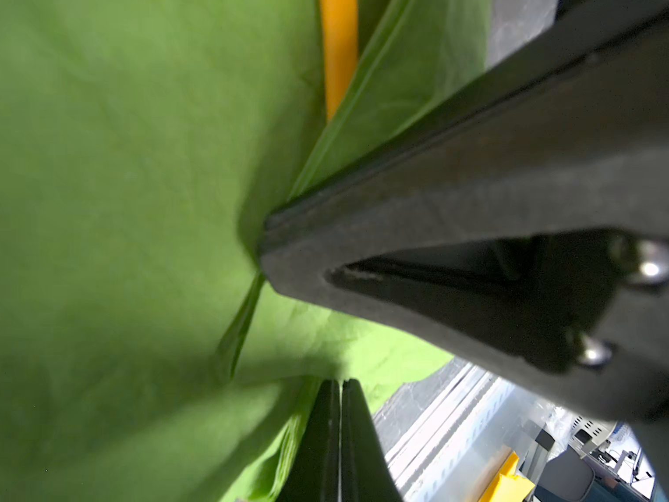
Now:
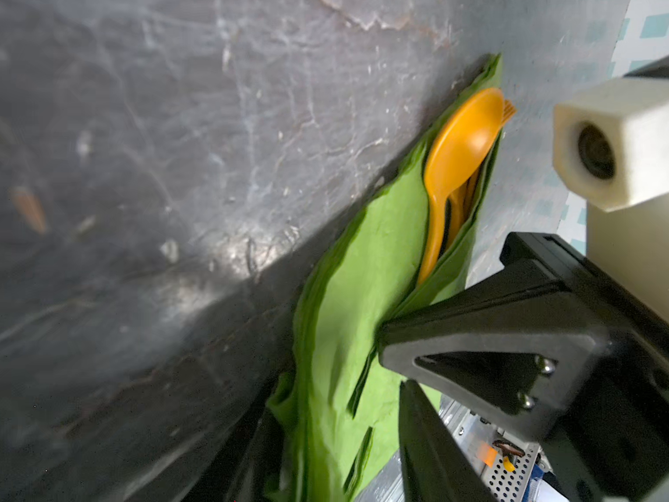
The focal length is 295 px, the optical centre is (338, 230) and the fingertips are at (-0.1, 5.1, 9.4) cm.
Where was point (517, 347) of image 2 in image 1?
[540, 217]
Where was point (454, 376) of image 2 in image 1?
[420, 301]
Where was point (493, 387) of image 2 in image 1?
[509, 316]
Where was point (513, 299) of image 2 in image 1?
[534, 84]
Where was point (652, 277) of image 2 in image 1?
out of view
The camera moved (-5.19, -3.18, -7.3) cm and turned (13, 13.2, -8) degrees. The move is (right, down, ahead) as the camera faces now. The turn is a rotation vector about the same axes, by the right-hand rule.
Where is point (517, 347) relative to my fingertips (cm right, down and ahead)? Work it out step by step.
In image 1: (540, 217)
Lens distortion: small
Without the rotation = (540, 217) rotated by (-13, -13.2, 8) degrees = (451, 304)
Disparity in x = 451 − 517 = -66 px
Pixels from centre = 451 − 338 = 113 px
Depth = (focal length × move right − pixels from centre × move ahead) ÷ disparity = (295 × (-5.19) − 113 × (-7.3)) ÷ (-66) = (-1531.05 − (-824.9)) ÷ (-66) = -706.15 ÷ (-66) = 10.7 cm
Right of the camera ≈ 6.5 cm
Down from the camera ≈ 4.0 cm
From the fingertips = (right, down, depth) − fingertips = (6.5, 4.0, 10.7) − (-0.1, 5.1, 9.4) = (6.6, -1.1, 1.3) cm
Between the fingers? no
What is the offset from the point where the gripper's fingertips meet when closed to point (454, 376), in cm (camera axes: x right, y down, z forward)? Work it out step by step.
In image 1: (420, 301)
Lens distortion: small
Without the rotation = (420, 301) rotated by (-13, -13.2, 8) degrees = (338, 380)
Disparity in x = 338 − 454 = -116 px
Pixels from centre = 338 − 338 = 0 px
Depth = (focal length × move right − pixels from centre × move ahead) ÷ disparity = (295 × (-5.19) − 0 × (-7.3)) ÷ (-116) = (-1531.05 − 0) ÷ (-116) = -1531.05 ÷ (-116) = 13.2 cm
Right of the camera ≈ 5.2 cm
Down from the camera ≈ 6.1 cm
From the fingertips = (right, down, depth) − fingertips = (5.2, 6.1, 13.2) − (-0.1, 5.1, 9.4) = (5.3, 1.0, 3.8) cm
Between the fingers? no
